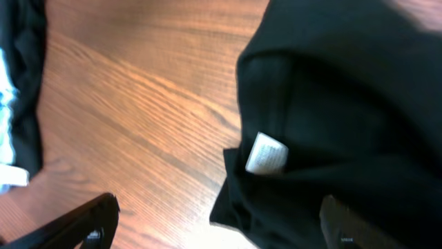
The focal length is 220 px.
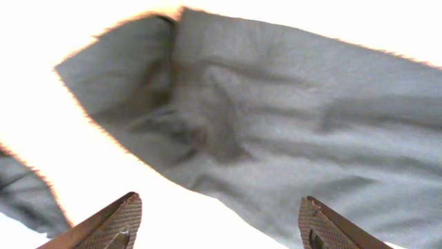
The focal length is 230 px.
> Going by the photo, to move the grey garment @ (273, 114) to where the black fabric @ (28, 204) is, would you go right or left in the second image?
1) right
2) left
2
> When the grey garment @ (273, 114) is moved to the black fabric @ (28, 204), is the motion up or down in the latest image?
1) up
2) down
2
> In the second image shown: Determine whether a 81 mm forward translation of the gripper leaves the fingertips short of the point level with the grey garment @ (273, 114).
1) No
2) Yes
2
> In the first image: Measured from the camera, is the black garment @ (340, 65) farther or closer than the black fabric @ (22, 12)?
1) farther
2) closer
2
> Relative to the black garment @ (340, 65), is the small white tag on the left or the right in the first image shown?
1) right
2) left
2
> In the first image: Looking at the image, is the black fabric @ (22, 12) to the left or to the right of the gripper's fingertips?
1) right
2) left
2
